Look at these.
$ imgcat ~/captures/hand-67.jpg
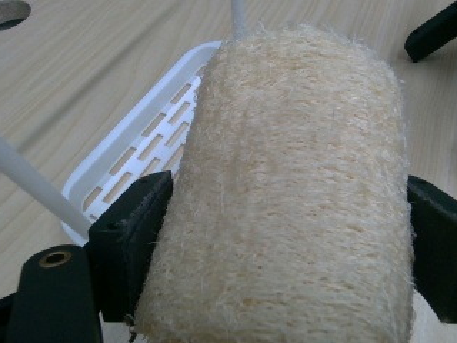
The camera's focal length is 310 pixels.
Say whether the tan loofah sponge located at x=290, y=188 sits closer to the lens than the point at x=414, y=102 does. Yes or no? Yes.
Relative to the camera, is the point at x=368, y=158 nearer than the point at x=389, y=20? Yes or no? Yes.
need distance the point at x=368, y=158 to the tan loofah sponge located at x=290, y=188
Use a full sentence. The tan loofah sponge located at x=290, y=188 lies at a distance from the point at x=368, y=158 of about 19mm.
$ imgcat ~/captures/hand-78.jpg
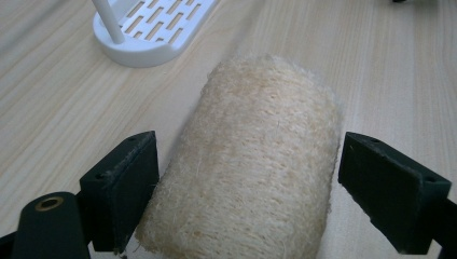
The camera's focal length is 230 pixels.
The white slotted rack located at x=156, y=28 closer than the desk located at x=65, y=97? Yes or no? No.
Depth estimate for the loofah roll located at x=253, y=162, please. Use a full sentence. In camera coordinates, the loofah roll located at x=253, y=162 has a depth of 71mm.
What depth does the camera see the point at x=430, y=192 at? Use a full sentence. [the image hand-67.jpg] Measured from the camera, the point at x=430, y=192 is 79mm away.
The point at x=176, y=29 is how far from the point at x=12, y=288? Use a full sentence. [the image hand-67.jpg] The point at x=176, y=29 lies at a distance from the point at x=12, y=288 of about 216mm.
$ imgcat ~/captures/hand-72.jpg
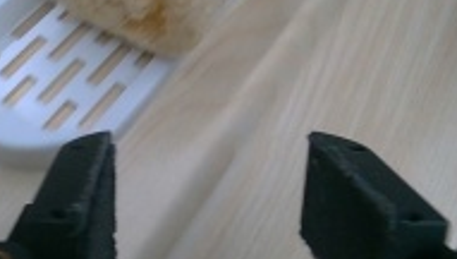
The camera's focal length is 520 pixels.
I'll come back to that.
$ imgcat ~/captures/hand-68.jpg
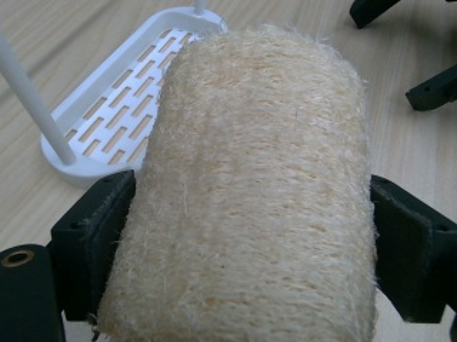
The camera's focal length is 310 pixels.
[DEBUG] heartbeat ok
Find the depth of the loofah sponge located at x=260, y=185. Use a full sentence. The distance between the camera and the loofah sponge located at x=260, y=185 comes out to 60mm.
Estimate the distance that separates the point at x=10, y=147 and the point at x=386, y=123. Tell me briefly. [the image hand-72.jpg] Straight-line distance, the point at x=10, y=147 to the point at x=386, y=123: 128mm.
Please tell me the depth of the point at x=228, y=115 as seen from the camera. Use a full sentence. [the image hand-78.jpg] The distance between the camera and the point at x=228, y=115 comes out to 80mm.
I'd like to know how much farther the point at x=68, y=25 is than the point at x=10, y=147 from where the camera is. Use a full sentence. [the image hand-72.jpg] Relative to the camera, the point at x=68, y=25 is deeper than the point at x=10, y=147 by 40mm.
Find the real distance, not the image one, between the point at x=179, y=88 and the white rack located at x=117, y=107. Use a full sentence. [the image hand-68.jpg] Going straight from the point at x=179, y=88 to the white rack located at x=117, y=107 covers 142mm.
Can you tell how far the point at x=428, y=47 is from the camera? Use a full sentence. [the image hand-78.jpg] The range from the camera to the point at x=428, y=47 is 177mm.
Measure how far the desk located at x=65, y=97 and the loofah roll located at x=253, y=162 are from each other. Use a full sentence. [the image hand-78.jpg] The direct distance between the desk located at x=65, y=97 and the loofah roll located at x=253, y=162 works out to 143mm.
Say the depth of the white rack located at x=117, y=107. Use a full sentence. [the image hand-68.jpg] In camera coordinates, the white rack located at x=117, y=107 has a depth of 203mm.
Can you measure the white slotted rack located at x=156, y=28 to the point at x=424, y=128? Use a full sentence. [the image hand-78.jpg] The white slotted rack located at x=156, y=28 and the point at x=424, y=128 are 197mm apart.
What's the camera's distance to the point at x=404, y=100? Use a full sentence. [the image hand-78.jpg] The photo places the point at x=404, y=100 at a depth of 154mm.
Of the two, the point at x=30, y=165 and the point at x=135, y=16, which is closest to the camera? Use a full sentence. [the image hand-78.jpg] Checking the point at x=30, y=165 against the point at x=135, y=16, the one with less depth is the point at x=30, y=165.
